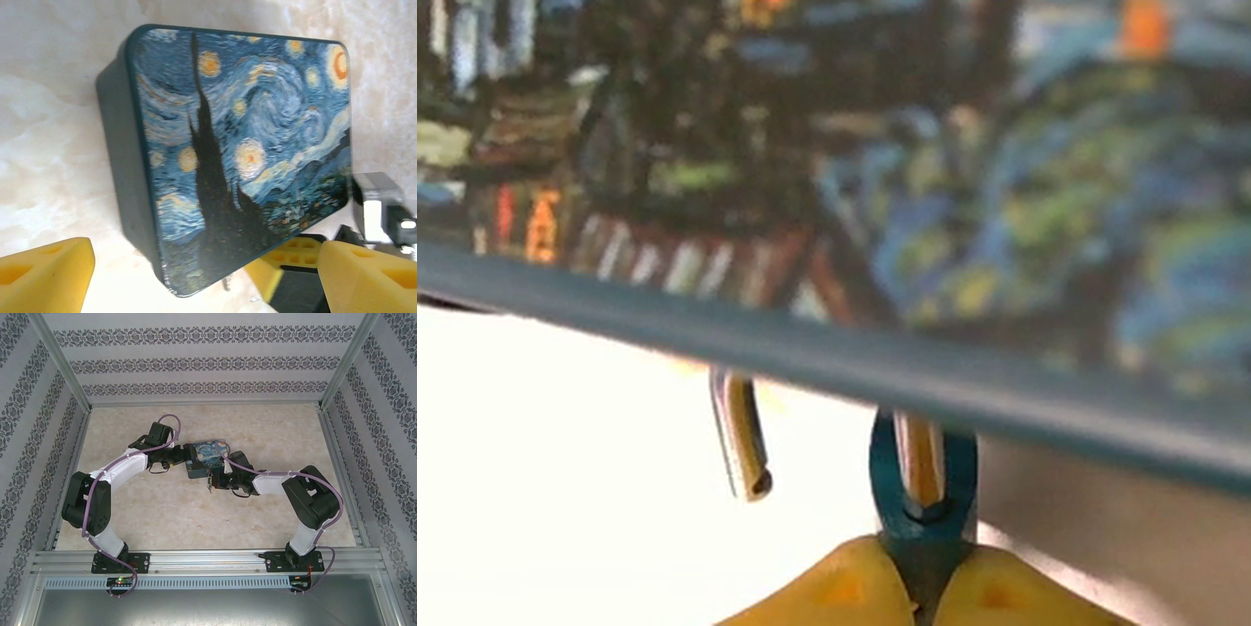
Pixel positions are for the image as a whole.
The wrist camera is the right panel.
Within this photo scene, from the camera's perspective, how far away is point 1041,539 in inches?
4.32

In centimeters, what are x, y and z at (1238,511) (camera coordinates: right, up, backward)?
(4.3, -2.1, -9.3)

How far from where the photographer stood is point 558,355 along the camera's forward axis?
186 millimetres

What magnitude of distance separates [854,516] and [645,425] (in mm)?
51

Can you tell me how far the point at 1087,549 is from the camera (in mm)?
106

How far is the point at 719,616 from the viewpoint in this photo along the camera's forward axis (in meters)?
0.152

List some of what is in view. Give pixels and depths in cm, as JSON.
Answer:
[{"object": "padlock", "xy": [929, 509], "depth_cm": 9.3}]

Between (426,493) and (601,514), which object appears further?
(426,493)

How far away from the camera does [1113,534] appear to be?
0.103m

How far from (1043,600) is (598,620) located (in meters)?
0.120

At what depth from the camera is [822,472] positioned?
0.135 meters

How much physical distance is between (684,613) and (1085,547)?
0.261ft

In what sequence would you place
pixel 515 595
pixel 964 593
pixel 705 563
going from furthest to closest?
pixel 515 595 > pixel 705 563 > pixel 964 593

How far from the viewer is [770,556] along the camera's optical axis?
0.470 feet

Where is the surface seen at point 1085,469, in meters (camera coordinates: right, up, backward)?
(0.030, -0.019, -0.106)

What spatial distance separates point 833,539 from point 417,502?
0.140 metres

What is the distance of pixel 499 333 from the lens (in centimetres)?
20.3
